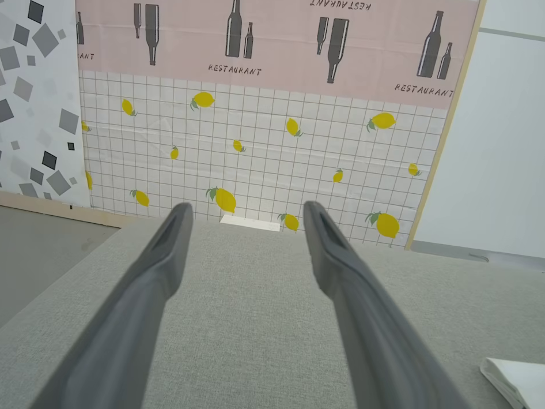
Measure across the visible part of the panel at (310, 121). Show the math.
Actual size ≈ 123.9 cm
Endpoints: (84, 121), (444, 121)
Size in pixels = 444 − 84 = 360 px
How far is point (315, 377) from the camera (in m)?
0.260
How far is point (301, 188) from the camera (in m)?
1.000
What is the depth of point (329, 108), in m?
0.902
